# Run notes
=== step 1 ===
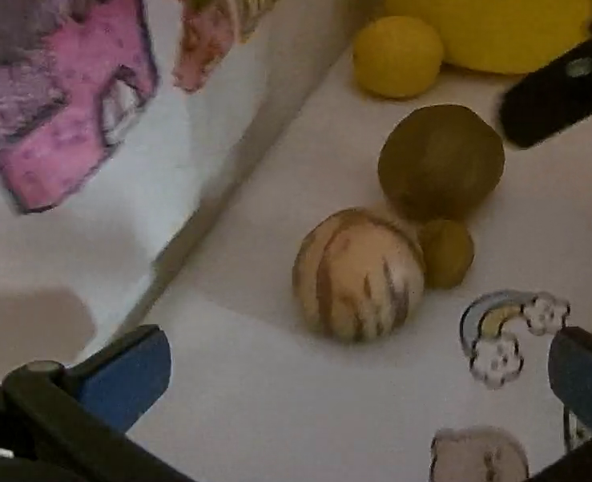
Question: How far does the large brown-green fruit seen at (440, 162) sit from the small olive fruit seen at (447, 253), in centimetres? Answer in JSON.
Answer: {"result_cm": 4.6}

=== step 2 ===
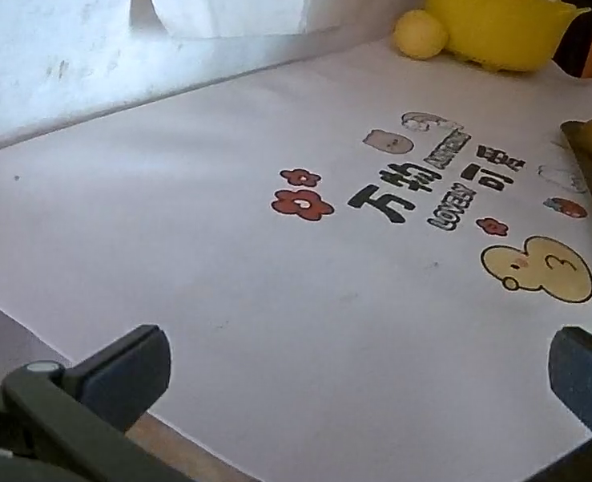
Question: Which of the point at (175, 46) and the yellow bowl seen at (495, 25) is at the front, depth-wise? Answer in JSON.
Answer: {"result": "point at (175, 46)"}

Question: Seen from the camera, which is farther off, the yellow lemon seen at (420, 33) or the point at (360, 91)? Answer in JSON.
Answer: {"result": "yellow lemon seen at (420, 33)"}

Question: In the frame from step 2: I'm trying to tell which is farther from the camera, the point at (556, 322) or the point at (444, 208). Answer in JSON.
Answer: {"result": "point at (444, 208)"}

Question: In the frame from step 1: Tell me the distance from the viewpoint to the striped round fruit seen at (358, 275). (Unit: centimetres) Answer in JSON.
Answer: {"result_cm": 20.4}

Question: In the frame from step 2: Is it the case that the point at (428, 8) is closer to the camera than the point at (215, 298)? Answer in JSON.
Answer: {"result": false}

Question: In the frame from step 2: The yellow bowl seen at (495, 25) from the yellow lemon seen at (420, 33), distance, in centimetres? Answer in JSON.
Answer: {"result_cm": 8.8}

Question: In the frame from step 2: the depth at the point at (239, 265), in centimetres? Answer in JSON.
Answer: {"result_cm": 24.9}

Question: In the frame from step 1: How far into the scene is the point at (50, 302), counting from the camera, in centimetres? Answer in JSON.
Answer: {"result_cm": 16.4}

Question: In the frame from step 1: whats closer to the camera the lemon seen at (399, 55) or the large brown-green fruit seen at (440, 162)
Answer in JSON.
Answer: {"result": "large brown-green fruit"}

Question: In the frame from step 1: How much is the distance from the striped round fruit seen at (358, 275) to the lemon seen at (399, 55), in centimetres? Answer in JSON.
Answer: {"result_cm": 21.7}

